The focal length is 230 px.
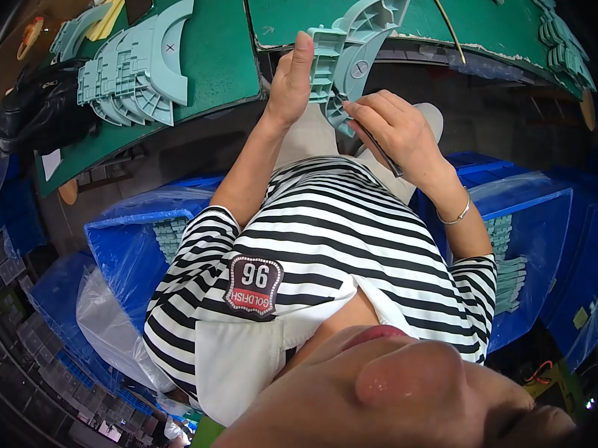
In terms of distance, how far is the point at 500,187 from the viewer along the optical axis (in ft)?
1.517

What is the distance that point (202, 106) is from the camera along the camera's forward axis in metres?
0.357

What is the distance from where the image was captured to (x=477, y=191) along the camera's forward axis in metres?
0.479

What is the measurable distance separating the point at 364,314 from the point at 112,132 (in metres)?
0.621

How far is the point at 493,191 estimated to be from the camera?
18.22 inches

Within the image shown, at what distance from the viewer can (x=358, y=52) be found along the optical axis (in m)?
0.204

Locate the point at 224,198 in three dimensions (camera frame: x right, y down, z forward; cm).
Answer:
(-11.2, -3.9, 33.0)

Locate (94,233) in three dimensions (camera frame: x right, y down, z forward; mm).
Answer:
(-729, 31, 577)

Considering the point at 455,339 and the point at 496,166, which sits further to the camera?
the point at 496,166

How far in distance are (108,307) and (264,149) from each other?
1630mm

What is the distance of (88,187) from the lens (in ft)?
3.508

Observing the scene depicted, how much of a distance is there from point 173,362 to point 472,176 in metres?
0.957

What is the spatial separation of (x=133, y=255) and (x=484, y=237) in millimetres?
1066

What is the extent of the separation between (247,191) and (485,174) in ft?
2.801

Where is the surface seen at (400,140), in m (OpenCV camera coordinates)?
(0.102, -0.083, 0.203)

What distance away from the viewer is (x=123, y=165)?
1.199 m

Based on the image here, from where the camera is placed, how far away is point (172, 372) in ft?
0.460

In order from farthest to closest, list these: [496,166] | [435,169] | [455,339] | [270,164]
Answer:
[496,166] → [270,164] → [435,169] → [455,339]

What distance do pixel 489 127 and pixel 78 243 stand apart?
312.5cm

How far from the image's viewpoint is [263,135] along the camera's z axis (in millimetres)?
261

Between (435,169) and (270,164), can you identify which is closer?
(435,169)

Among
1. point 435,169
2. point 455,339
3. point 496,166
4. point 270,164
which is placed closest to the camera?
point 455,339

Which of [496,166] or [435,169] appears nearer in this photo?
[435,169]
